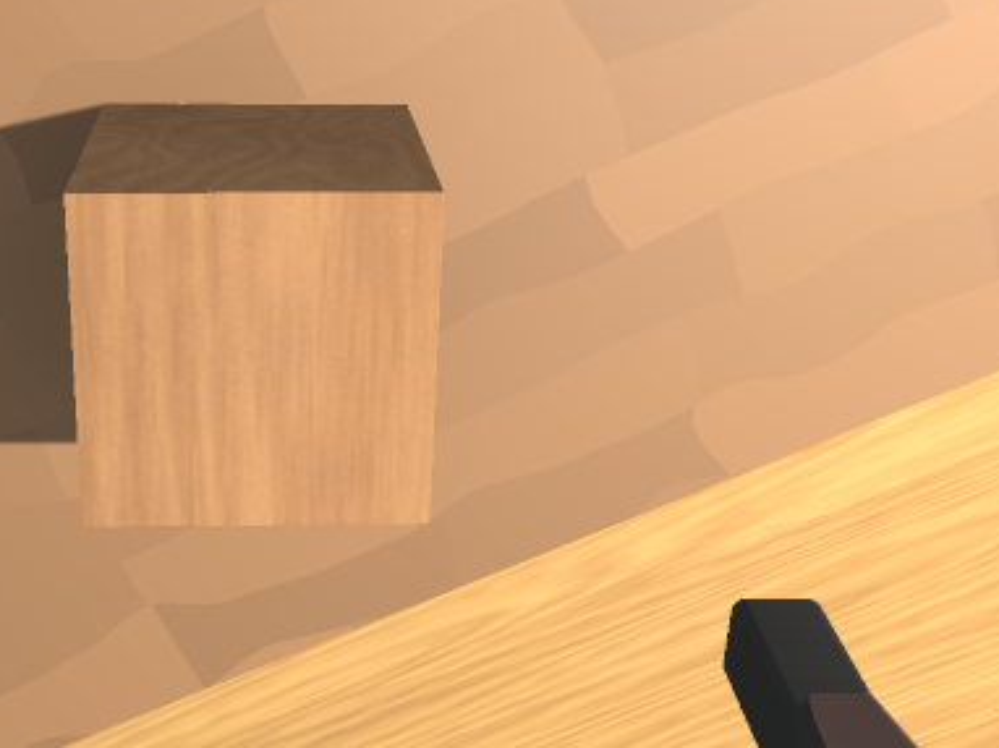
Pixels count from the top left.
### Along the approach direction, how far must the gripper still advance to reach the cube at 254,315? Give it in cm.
11.6 centimetres or so.

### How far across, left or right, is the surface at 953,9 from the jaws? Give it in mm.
About 128 millimetres right.

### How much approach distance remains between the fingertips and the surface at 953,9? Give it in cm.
That'd be 18.2 centimetres.

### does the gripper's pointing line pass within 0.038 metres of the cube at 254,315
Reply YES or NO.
YES.

